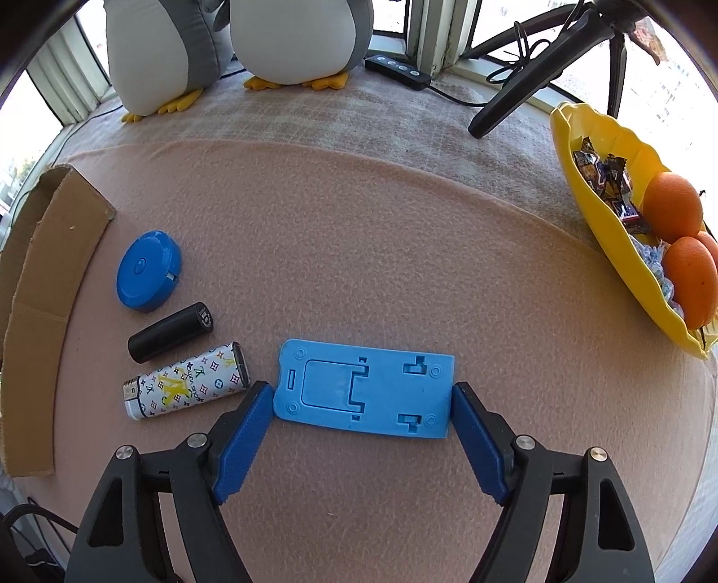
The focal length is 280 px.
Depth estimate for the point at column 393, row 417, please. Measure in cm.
10.8 centimeters
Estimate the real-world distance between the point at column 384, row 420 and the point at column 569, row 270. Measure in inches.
5.6 inches
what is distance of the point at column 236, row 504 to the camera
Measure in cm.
10.3 centimeters
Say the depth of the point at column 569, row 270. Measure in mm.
135 millimeters
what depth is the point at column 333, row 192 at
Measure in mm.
148 millimeters
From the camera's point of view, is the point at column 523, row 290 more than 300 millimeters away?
Nope
